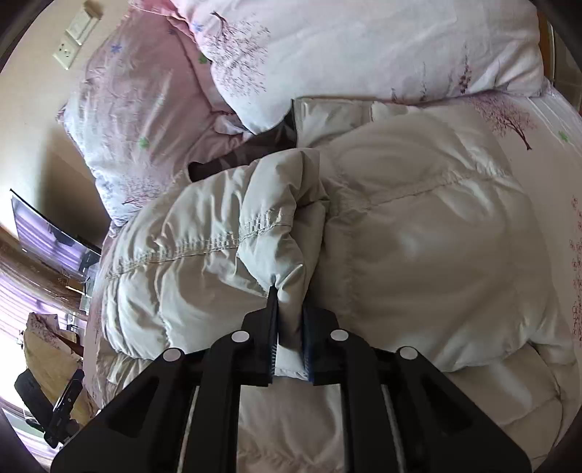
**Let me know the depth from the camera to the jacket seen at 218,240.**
13.6 cm

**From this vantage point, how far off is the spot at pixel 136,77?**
22.9 cm

